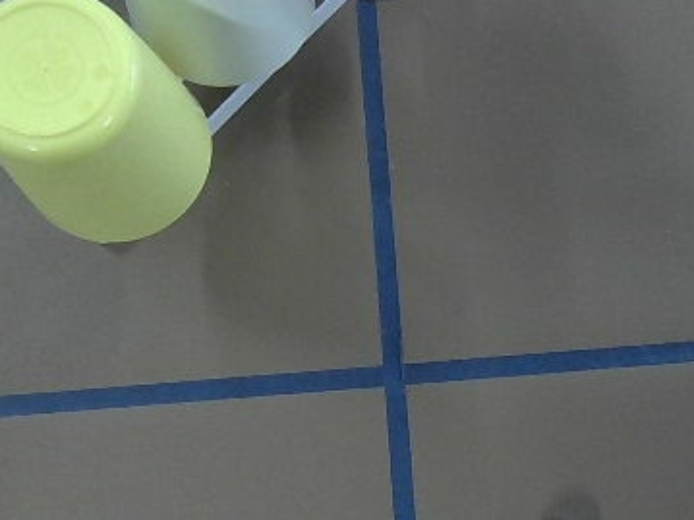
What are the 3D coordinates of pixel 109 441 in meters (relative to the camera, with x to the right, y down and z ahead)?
(-0.110, 0.085, 0.425)

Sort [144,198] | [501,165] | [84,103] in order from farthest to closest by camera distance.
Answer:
1. [501,165]
2. [144,198]
3. [84,103]

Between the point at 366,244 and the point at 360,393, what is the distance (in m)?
0.071

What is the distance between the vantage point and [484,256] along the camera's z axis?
424 mm

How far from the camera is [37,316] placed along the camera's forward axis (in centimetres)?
44.0

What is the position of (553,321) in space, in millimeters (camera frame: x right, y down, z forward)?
(97, 29, 414)

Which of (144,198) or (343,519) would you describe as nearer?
(144,198)

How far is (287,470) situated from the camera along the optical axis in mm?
414

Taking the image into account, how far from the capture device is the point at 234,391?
42.4 centimetres

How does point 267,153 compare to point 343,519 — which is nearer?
point 343,519

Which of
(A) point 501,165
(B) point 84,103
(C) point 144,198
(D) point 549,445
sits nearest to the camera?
(B) point 84,103

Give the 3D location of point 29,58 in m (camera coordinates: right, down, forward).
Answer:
(-0.098, -0.062, 0.291)

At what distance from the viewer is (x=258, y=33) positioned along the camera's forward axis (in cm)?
34.5

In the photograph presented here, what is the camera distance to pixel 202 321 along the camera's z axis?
1.416 ft

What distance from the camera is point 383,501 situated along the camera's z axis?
1.335 ft

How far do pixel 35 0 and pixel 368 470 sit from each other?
23.8cm

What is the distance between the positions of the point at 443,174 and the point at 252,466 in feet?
0.540

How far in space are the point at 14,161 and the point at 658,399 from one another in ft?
0.940

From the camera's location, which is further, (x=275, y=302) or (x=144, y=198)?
(x=275, y=302)

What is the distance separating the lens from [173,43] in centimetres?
34.5

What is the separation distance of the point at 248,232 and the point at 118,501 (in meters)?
0.139

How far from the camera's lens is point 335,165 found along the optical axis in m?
0.439

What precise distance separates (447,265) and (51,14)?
0.207 meters
